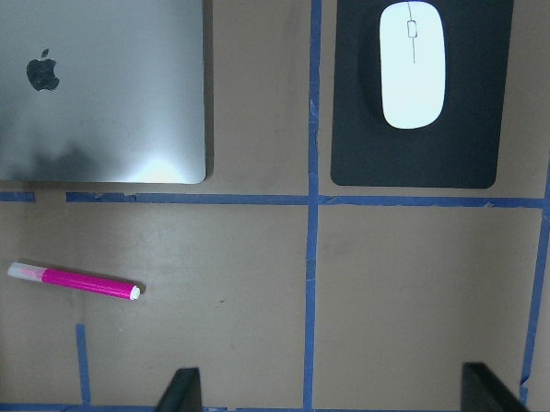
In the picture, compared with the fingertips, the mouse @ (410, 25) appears higher.
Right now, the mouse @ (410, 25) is 13.1 inches from the gripper tips.
